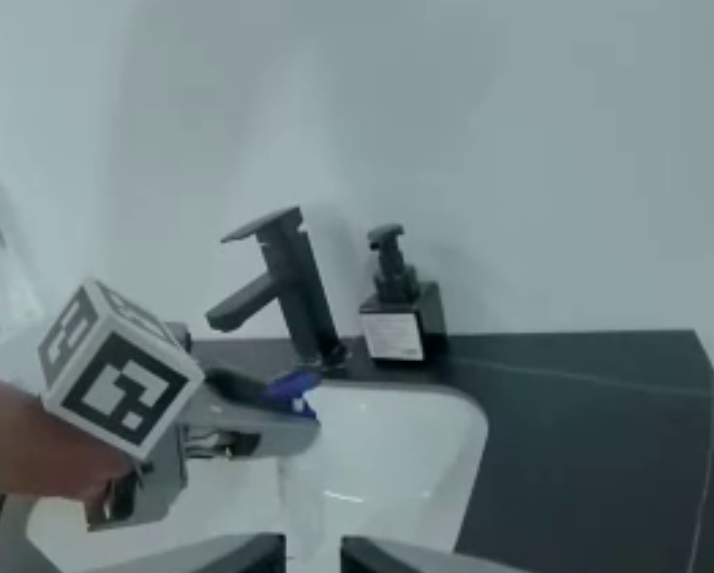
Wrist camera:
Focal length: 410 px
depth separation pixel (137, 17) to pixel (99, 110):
90 millimeters
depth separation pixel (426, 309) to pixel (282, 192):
83 millimeters
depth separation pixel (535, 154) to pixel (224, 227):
179 millimeters
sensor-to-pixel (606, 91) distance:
324 millimeters
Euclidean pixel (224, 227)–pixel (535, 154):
394 millimeters
